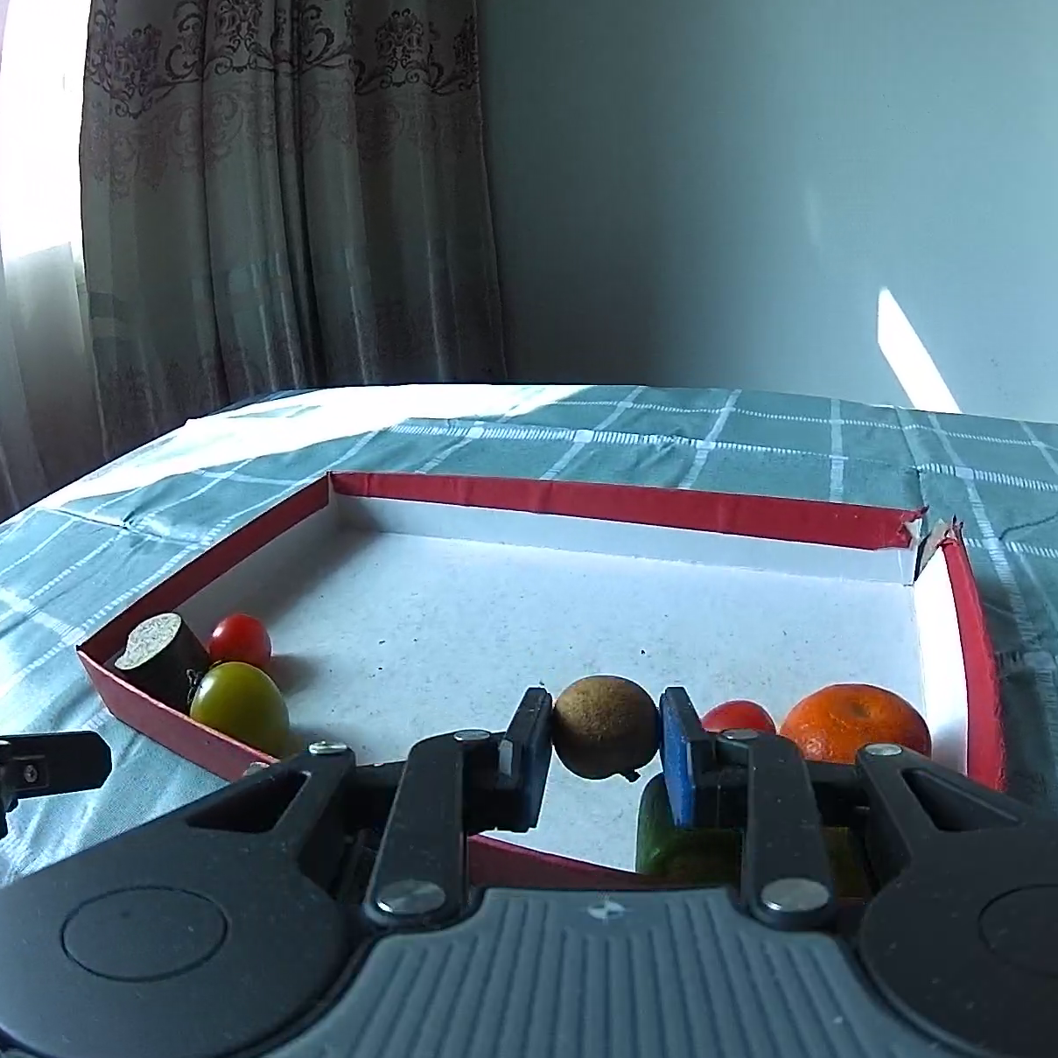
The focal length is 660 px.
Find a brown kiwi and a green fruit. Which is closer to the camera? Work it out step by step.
Brown kiwi: at (603, 717), depth ≈ 12.3 cm
Green fruit: at (239, 701), depth ≈ 18.1 cm
Comparison: 12.3 < 18.1
Answer: brown kiwi
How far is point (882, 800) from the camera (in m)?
0.073
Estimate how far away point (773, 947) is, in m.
0.049
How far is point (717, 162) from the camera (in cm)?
93.8
